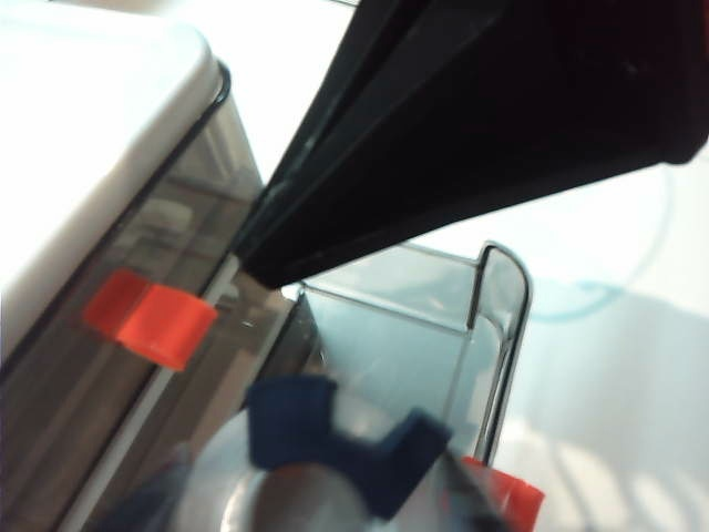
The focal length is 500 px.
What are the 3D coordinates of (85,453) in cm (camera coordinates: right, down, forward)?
(-6.3, 4.3, 11.5)

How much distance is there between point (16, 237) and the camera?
0.088m

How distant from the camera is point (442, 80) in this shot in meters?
0.080

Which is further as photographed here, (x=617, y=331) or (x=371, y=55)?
(x=617, y=331)

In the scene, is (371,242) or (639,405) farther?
(639,405)

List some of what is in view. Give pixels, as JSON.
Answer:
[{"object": "transparent tape", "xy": [319, 471]}]

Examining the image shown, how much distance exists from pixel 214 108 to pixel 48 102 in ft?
0.115

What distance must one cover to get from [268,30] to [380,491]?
39.0 cm

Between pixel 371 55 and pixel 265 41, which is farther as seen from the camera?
pixel 265 41

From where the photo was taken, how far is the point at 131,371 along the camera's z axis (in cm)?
12.3

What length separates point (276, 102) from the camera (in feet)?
1.144

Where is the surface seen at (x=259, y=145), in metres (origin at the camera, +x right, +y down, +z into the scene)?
(-0.067, -0.079, 0.325)

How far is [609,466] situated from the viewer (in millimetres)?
203

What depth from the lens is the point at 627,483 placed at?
0.652 ft

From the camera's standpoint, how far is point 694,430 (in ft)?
0.679

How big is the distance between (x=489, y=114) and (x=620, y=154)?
0.091 feet

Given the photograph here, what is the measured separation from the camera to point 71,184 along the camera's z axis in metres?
0.096

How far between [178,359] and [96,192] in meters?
0.038
